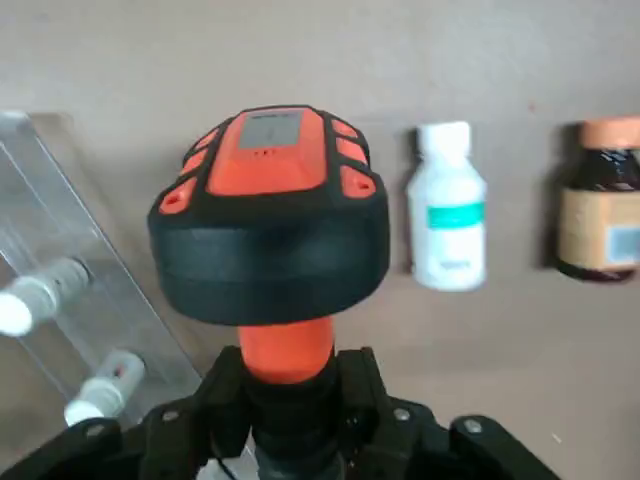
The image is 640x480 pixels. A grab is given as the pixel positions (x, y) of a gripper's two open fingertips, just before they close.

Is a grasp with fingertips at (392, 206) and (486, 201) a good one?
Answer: Yes

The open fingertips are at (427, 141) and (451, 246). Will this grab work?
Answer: No

